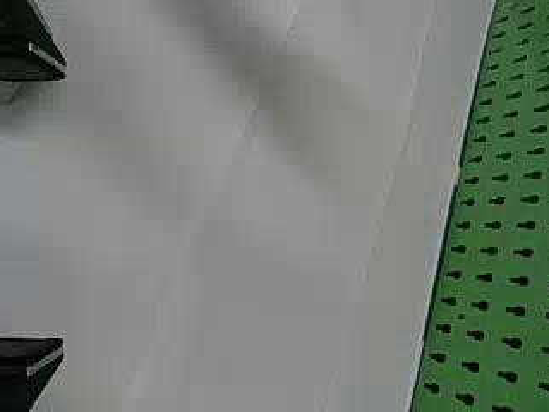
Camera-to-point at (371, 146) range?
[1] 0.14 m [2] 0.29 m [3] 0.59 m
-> [3] 0.59 m
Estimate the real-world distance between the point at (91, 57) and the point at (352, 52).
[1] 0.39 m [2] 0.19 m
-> [1] 0.39 m
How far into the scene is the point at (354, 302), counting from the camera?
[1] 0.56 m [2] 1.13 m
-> [1] 0.56 m
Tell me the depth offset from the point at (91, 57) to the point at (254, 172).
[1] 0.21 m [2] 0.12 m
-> [2] 0.12 m
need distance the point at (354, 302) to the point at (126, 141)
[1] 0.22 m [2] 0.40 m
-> [2] 0.40 m
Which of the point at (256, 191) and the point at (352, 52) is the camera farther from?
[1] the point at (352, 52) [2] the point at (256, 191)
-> [1] the point at (352, 52)
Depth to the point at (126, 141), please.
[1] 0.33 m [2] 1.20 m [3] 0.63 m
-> [1] 0.33 m
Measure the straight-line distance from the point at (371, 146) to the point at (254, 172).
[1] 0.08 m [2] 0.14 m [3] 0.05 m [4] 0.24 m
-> [4] 0.24 m
